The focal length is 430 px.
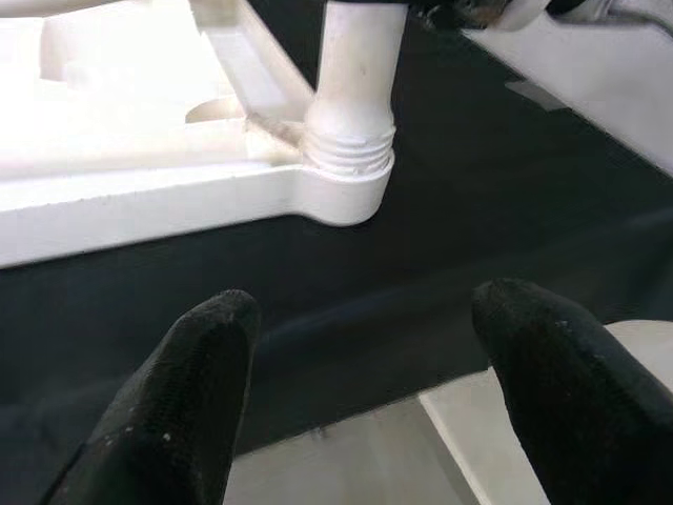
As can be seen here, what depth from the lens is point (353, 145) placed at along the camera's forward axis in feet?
0.702

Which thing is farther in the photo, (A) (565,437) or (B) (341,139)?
(B) (341,139)

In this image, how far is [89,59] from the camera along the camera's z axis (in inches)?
11.96

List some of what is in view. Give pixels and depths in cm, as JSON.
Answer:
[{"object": "round corner socket", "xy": [343, 195], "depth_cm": 23.3}]

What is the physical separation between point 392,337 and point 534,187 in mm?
163

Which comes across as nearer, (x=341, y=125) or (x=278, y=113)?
(x=341, y=125)

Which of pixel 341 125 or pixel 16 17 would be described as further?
pixel 16 17

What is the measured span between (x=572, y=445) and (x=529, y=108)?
39.1cm

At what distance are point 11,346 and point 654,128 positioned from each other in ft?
1.528

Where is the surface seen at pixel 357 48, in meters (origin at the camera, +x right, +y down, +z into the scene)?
(0.007, -0.091, 0.190)

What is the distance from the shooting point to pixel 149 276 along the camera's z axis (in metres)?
0.211

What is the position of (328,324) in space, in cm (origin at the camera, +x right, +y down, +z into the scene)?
(-0.7, 3.7, 21.4)

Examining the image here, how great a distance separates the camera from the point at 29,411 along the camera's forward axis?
17.1 cm

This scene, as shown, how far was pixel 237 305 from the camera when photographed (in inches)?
3.49

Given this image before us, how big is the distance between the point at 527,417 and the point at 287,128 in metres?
0.206

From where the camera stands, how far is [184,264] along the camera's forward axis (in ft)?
0.719

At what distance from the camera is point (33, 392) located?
173mm

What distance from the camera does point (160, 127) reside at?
0.246 m
